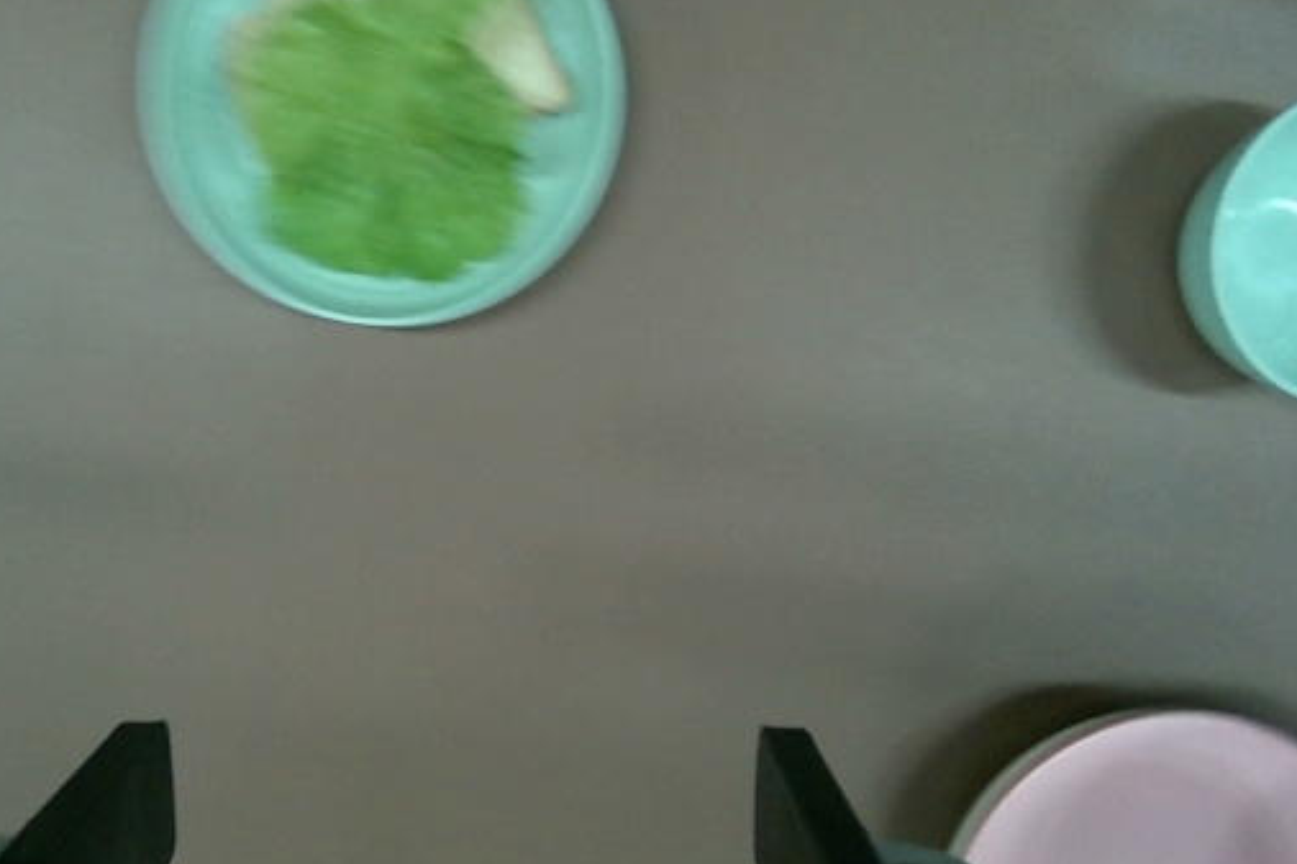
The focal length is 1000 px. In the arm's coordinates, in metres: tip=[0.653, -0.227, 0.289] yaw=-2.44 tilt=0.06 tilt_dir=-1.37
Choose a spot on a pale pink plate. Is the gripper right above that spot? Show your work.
Pale pink plate: pixel (1172, 837)
Spot straight below the gripper: (487, 521)
Offset right in the image ≈ 0.311 m
Offset up in the image ≈ -0.151 m
Image right, in the arm's axes = (cos(yaw), sin(yaw)) = (cos(-2.44), sin(-2.44)) = (-0.764, -0.645)
Image up, in the arm's axes = (-sin(yaw), cos(yaw)) = (0.645, -0.764)
Move = offset right · image right + offset up · image up = 0.311 · (-0.764, -0.645) + (-0.151) · (0.645, -0.764) = (-0.335, -0.085) m
Goal = tip + move = (0.653, -0.227) + (-0.335, -0.085) = (0.318, -0.312) m
Length of the move = √((-0.335)² + (-0.085)²) = 0.346 m
Lined up (within 0.02 m)? 0.346 ≥ 0.02, so no
